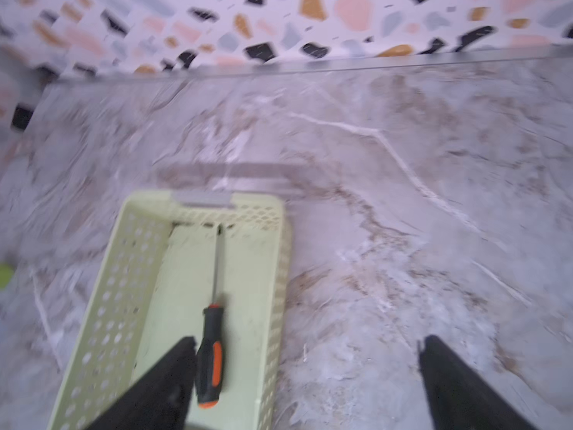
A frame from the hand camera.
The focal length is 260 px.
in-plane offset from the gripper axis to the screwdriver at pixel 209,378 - left 111 millimetres / down 210 millimetres
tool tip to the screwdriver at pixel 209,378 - 264 millimetres
